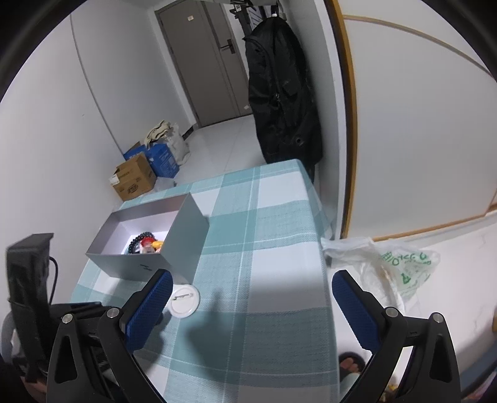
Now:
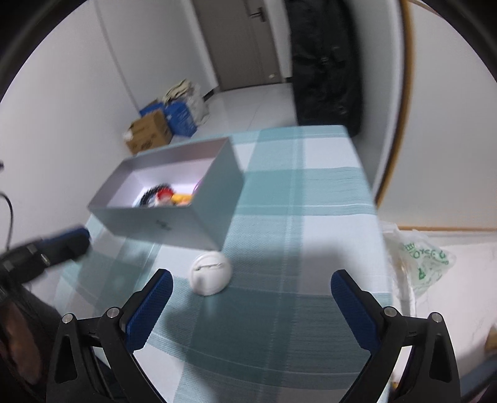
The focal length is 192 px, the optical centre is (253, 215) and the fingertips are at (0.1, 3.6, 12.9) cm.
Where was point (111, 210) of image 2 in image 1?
[105, 256]
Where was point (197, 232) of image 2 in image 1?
[170, 271]
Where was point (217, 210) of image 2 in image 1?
[184, 253]
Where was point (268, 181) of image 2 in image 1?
[228, 223]
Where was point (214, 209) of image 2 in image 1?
[181, 253]
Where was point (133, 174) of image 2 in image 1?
[121, 224]
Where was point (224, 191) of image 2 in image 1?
[189, 237]
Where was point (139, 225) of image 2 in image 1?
[127, 268]
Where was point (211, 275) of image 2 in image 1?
[184, 303]
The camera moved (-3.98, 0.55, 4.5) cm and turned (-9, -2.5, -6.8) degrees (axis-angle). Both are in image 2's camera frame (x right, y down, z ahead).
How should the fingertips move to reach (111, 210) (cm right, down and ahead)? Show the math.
In image 1: (105, 256)
Lens distortion: too large to triangulate
Depth by eye ≈ 15.8 cm
Right of the camera ≈ -14.6 cm
Down from the camera ≈ -0.5 cm
From the fingertips = (right, down, depth) - fingertips = (-14.6, -0.5, 15.8) - (0.1, 3.6, 12.9) = (-14.7, -4.1, 2.9) cm
If I closed now, would that point be between the fingertips? no
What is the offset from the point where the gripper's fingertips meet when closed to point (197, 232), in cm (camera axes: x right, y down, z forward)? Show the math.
In image 1: (170, 271)
Lens distortion: too large to triangulate
Depth by eye ≈ 14.9 cm
Right of the camera ≈ -4.5 cm
Down from the camera ≈ 1.4 cm
From the fingertips = (right, down, depth) - fingertips = (-4.5, 1.4, 14.9) - (0.1, 3.6, 12.9) = (-4.6, -2.2, 2.0) cm
If I closed now, would that point be between the fingertips? no
